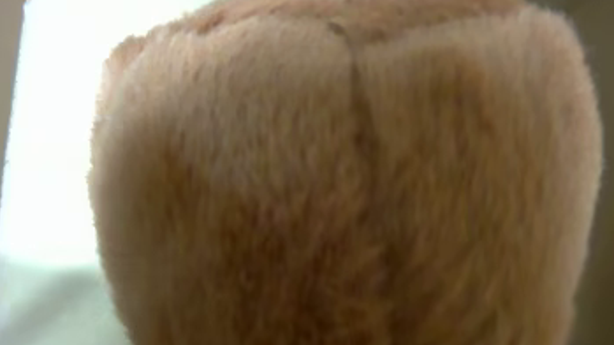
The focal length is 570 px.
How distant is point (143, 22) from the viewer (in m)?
0.199

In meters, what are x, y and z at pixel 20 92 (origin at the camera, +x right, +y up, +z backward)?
(-0.098, 0.027, -0.205)

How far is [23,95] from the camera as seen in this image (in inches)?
8.06

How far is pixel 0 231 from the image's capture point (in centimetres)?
20.4

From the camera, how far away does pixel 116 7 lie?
7.92 inches

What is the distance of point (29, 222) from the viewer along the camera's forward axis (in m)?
0.204

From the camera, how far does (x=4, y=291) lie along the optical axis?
0.204 meters

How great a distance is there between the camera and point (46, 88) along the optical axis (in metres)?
0.204

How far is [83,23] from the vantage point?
0.664 ft

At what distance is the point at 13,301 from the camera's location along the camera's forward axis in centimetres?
20.4
